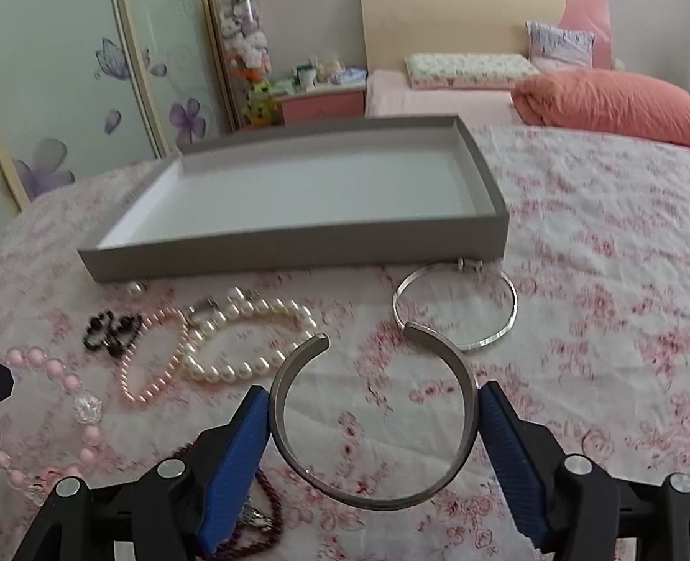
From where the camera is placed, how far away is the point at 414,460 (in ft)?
0.477

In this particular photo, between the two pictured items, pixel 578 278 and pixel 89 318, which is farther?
pixel 89 318

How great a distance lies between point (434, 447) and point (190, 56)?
2.149 meters

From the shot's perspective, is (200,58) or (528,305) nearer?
(528,305)

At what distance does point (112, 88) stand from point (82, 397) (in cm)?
147.0

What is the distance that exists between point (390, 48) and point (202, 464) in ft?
7.285

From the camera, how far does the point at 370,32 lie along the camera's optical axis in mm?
1790

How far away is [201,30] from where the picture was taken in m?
1.722

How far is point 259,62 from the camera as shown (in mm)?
1849

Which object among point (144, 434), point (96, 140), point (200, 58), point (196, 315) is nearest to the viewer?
point (144, 434)

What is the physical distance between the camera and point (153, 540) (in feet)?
0.174

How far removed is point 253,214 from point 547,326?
23.8 centimetres

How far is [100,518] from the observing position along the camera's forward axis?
0.193 feet

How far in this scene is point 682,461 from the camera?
0.109 meters

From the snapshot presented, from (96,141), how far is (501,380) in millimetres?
1481

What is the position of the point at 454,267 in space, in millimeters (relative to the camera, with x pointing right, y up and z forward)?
(68, 8, 232)

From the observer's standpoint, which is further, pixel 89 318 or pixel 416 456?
pixel 89 318

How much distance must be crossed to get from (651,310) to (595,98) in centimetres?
105.0

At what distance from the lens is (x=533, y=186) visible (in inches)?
11.76

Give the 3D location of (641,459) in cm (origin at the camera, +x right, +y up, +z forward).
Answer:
(13.0, -7.9, 11.8)

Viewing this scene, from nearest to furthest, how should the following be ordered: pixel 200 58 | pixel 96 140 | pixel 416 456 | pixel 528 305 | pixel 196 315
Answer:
pixel 416 456
pixel 528 305
pixel 196 315
pixel 96 140
pixel 200 58

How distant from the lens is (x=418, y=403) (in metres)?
0.166

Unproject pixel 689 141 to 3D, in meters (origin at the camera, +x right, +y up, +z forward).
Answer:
(1.097, 0.470, 0.801)
